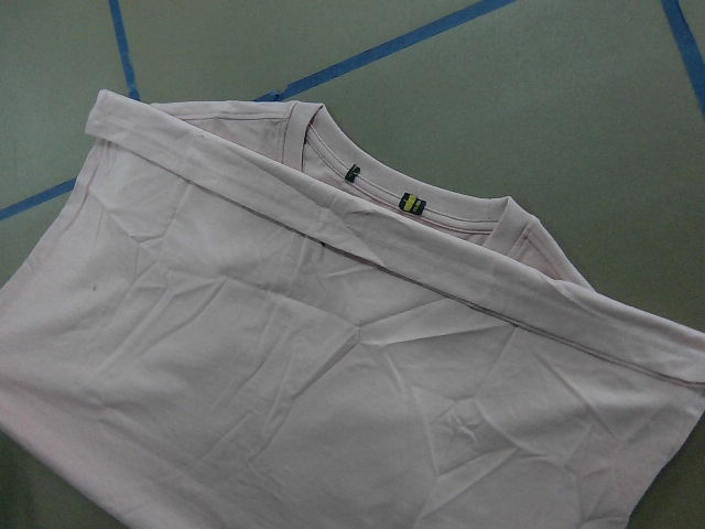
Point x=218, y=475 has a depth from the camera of 38.5 centimeters.
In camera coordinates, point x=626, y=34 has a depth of 32.1 centimeters.
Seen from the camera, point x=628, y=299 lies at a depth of 31.1 centimeters.
